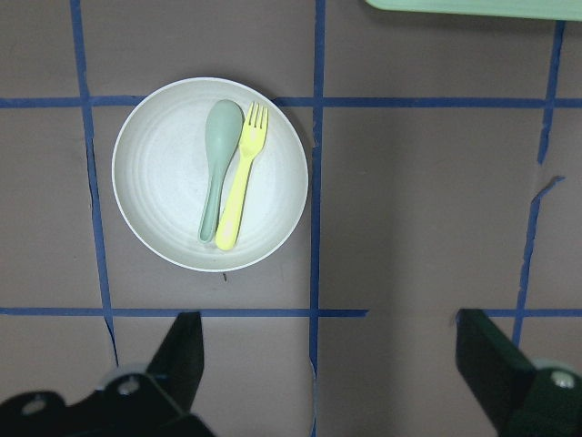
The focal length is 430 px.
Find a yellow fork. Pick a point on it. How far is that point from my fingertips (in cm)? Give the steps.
Where the fingertips would meet: pixel (329, 320), depth ≈ 15.9 cm
Yellow fork: pixel (238, 177), depth ≈ 43.7 cm
Forward = object depth - fingertip depth = 43.7 - 15.9 = 27.8 cm
Right of the fingertips ≈ -7.3 cm
Down from the fingertips ≈ -7.9 cm
Straight-line distance = √(forward² + right² + down²) = √(27.8² + (-7.3)² + (-7.9)²) = 29.8 cm
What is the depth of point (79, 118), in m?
0.434
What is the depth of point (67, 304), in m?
0.483
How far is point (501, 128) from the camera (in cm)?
43.6
